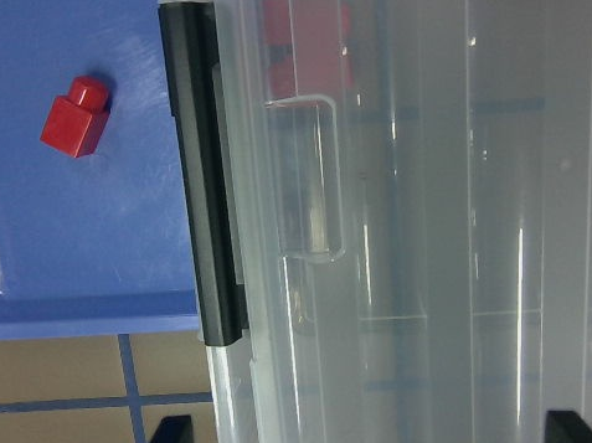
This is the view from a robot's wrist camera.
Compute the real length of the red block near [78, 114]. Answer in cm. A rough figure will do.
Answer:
6
